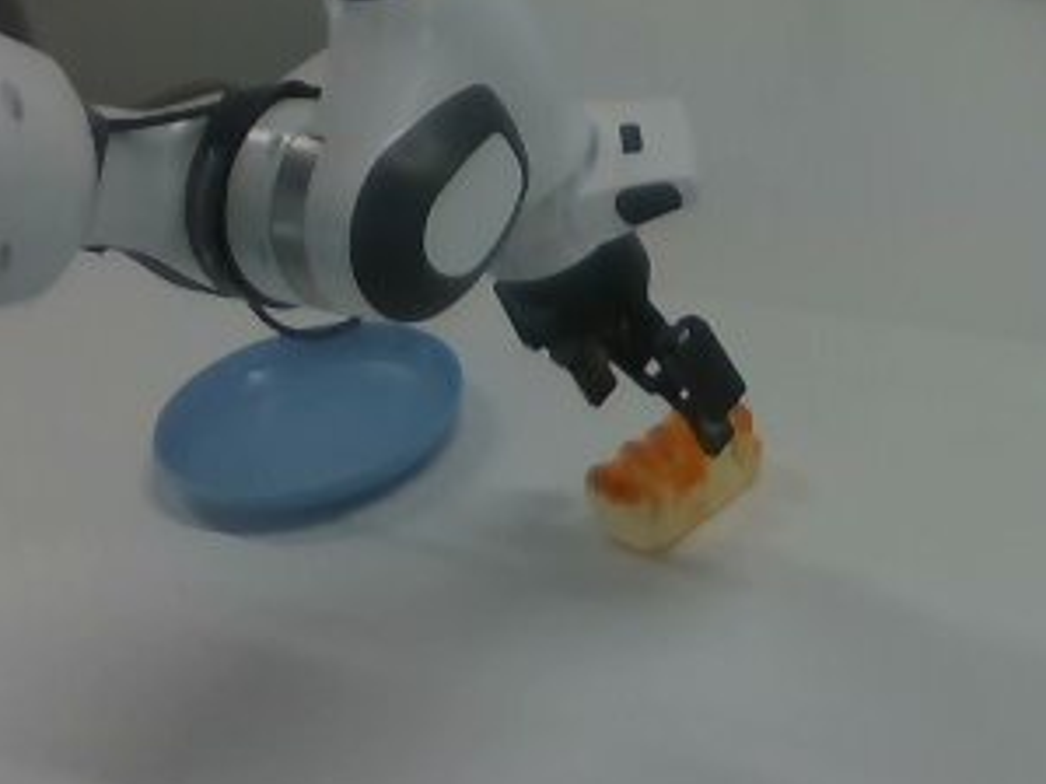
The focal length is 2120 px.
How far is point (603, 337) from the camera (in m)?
1.129
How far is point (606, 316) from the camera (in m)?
1.094
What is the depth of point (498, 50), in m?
0.966
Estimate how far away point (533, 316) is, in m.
1.095
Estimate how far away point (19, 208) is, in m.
0.738
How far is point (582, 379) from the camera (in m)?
1.213
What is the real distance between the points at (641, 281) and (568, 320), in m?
0.045
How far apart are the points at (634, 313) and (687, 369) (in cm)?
4.0
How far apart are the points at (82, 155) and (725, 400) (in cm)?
43.8
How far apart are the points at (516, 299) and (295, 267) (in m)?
0.170
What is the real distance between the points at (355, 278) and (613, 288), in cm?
19.0
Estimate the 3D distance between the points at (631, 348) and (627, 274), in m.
0.046
